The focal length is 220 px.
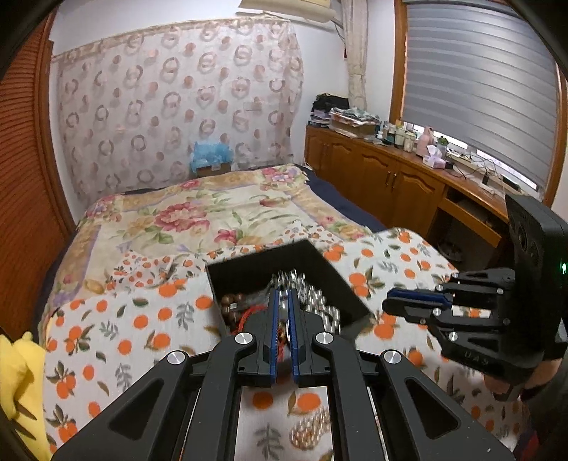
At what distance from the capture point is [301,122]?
6.535 ft

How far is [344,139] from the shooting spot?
64.19 inches

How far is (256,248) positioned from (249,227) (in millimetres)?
159

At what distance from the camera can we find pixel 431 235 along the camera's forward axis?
120.2 centimetres

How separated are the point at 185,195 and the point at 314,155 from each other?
142.4cm

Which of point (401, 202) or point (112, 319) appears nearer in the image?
point (112, 319)

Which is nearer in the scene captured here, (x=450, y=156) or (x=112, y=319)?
(x=112, y=319)

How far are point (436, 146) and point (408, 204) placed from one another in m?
0.522

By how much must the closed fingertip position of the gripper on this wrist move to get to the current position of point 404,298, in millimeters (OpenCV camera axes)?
(98, 12, 23)

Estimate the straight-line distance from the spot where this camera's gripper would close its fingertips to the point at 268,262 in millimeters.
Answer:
129

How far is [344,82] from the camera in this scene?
1808 mm

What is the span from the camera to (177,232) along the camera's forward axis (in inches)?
32.74

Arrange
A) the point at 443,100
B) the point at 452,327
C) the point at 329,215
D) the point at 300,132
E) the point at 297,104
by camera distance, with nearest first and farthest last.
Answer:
the point at 452,327, the point at 329,215, the point at 443,100, the point at 297,104, the point at 300,132

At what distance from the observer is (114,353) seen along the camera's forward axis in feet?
0.562

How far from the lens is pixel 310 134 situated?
6.667ft

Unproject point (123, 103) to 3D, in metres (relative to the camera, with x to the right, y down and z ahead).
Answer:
(-1.314, -1.132, 1.151)

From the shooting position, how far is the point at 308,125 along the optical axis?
2022 mm

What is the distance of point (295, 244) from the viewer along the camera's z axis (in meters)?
0.263

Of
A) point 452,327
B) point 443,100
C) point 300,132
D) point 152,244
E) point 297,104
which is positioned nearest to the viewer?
point 452,327

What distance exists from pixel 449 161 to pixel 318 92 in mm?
1435

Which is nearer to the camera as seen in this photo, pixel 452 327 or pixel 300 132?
pixel 452 327

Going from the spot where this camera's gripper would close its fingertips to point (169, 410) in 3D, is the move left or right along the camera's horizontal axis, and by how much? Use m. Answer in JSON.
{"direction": "left", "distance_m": 0.032}

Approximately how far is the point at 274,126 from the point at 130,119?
1.331 metres

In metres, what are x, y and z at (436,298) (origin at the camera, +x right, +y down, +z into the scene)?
(0.124, 0.046, 0.142)

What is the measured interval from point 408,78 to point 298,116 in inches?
45.92

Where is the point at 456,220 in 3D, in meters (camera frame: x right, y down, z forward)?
(1.224, -0.148, 1.192)

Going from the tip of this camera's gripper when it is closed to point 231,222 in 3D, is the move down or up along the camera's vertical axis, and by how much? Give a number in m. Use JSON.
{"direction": "up", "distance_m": 0.117}
